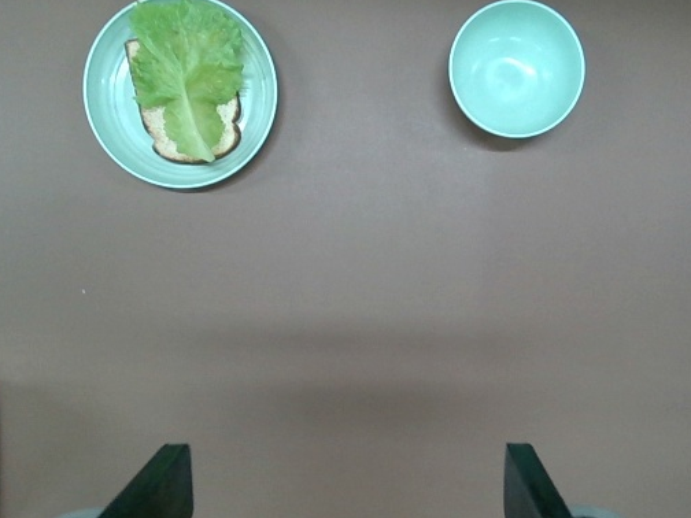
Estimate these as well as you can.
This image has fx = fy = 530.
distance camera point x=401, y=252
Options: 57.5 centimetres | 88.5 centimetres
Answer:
57.5 centimetres
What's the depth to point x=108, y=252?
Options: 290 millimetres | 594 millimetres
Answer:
594 millimetres
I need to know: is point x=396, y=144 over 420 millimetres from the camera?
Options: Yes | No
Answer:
Yes
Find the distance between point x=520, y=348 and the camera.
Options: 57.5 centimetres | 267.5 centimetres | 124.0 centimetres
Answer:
57.5 centimetres
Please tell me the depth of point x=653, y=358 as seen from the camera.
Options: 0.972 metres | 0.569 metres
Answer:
0.569 metres
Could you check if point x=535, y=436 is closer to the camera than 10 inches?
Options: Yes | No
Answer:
No
